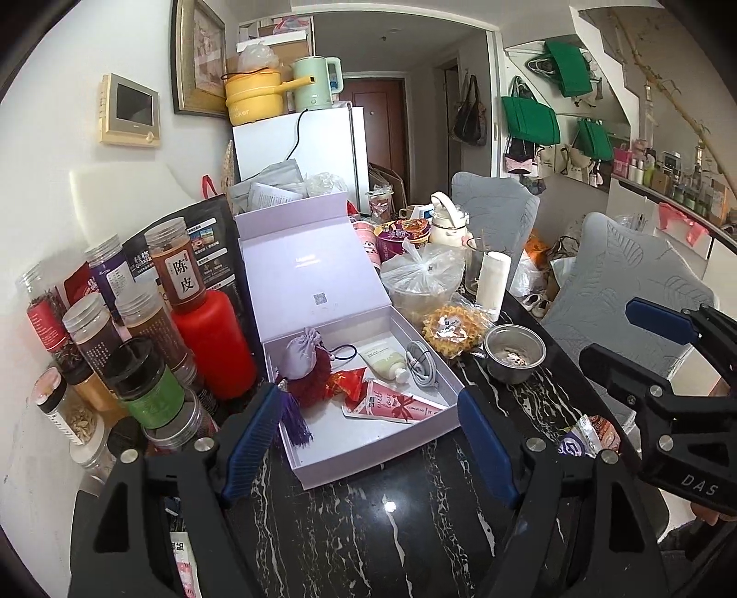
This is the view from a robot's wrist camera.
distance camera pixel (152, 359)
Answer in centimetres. Roughly 21.1 cm from the viewpoint.
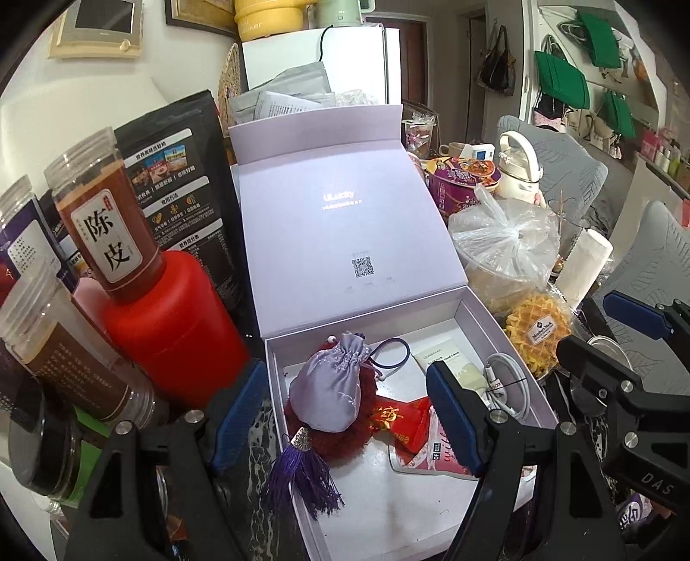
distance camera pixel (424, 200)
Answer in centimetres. Roughly 29.0 cm from the viewpoint.
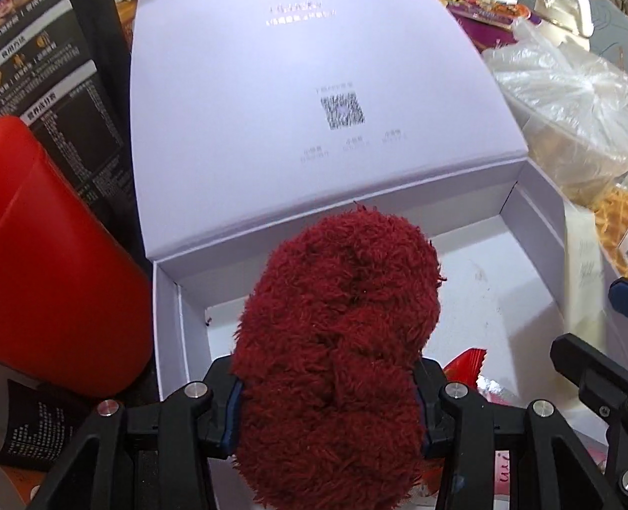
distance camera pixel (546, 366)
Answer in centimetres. Roughly 13.2 cm from the viewpoint.
